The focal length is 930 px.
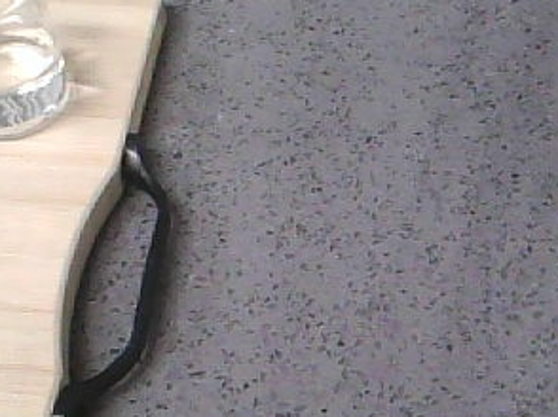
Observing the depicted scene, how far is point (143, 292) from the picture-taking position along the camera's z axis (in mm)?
302

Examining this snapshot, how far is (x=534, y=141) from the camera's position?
0.353 meters

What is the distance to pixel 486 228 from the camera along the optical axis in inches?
12.99

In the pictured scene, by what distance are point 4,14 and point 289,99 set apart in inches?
4.75

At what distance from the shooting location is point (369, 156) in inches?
13.75

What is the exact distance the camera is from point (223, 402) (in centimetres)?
29.3

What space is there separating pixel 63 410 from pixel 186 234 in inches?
3.07

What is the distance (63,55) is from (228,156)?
7.5cm

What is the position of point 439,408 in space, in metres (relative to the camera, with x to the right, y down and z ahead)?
(0.049, 0.061, 0.292)

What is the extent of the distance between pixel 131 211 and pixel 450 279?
4.53 inches

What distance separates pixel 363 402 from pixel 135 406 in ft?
0.228

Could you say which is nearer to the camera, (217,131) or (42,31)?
(42,31)

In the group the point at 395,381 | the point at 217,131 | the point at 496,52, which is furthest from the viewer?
the point at 496,52

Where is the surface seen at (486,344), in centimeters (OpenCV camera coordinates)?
(6.7, 4.3, 30.4)

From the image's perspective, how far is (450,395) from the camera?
0.294 metres

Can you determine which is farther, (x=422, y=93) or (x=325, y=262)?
(x=422, y=93)

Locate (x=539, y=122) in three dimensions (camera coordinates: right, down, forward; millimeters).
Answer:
(102, -34, 358)

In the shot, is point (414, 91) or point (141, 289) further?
point (414, 91)

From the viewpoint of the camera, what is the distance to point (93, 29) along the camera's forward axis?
0.366m

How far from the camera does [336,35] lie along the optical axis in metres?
0.388

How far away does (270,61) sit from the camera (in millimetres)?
380

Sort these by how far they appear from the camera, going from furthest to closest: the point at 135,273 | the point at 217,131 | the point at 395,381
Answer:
the point at 217,131
the point at 135,273
the point at 395,381

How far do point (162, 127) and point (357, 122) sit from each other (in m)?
0.076
